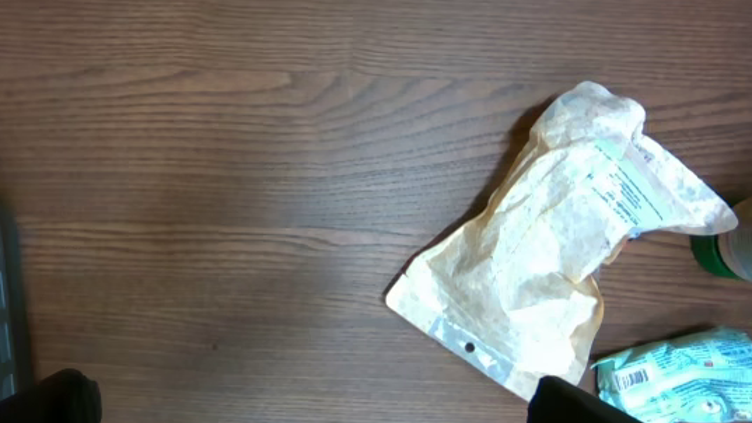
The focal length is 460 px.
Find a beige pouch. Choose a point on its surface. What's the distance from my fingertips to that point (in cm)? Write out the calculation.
Where the fingertips would meet: pixel (305, 396), depth ≈ 9.5 cm
Beige pouch: pixel (496, 290), depth ≈ 33.0 cm
Ahead = object depth - fingertip depth = 33.0 - 9.5 = 23.5 cm
Right of the fingertips ≈ 13.7 cm
Down from the fingertips ≈ 0.7 cm
Straight-line distance = sqrt(ahead^2 + right^2 + down^2) = sqrt(23.5^2 + 13.7^2 + 0.7^2) = 27.2 cm
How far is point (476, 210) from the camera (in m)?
0.365
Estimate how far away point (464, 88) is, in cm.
36.2
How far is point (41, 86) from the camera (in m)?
0.356
